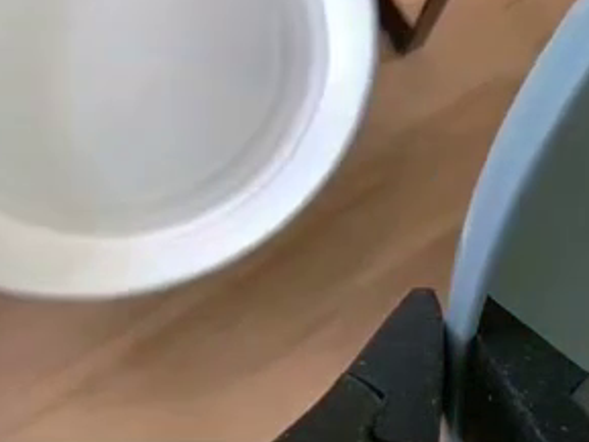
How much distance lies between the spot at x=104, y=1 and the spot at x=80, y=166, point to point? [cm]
7

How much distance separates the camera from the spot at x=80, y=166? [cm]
26

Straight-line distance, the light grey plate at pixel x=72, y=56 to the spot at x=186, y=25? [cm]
4

